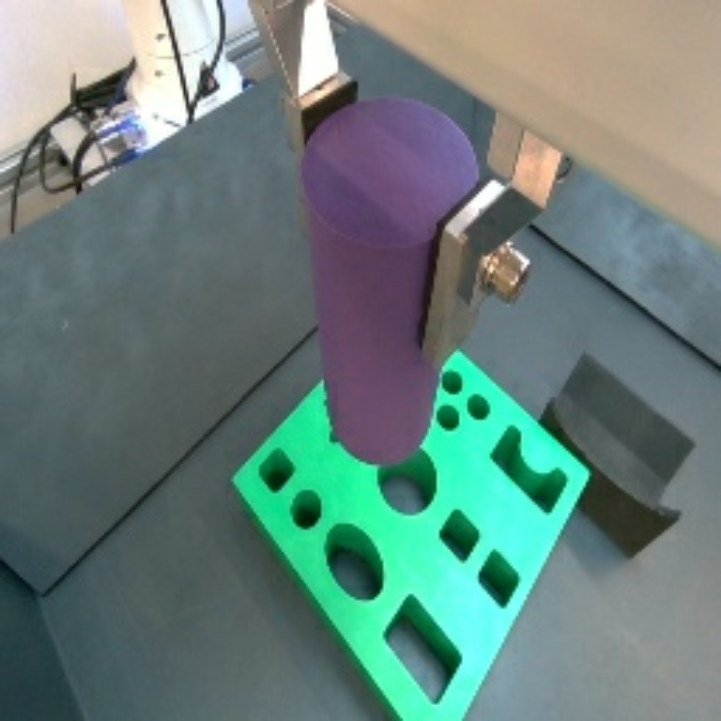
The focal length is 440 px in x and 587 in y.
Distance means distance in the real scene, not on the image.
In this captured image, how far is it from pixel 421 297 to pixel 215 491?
0.371 metres

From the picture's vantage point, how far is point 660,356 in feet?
1.713

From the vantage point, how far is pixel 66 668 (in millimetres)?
368

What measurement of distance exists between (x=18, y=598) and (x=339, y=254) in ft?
1.344

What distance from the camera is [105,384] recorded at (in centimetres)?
40.4

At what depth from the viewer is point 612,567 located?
410 mm

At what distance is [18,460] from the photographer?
1.196 ft

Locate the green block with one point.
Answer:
[288, 488]

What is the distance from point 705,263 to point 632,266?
3.78 inches

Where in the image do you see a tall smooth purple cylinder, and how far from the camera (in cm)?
(381, 297), 12.0 cm

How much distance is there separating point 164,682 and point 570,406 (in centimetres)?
44.4

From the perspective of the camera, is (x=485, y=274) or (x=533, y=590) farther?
(x=533, y=590)

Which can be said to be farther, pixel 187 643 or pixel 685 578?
pixel 685 578

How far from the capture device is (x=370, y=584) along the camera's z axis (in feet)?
1.307

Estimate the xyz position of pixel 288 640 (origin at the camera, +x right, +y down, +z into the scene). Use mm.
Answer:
(-55, 180, 380)

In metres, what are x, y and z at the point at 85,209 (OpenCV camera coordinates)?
(-0.234, -0.102, 0.384)

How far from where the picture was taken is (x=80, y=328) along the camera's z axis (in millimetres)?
387

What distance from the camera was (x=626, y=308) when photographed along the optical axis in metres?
0.556
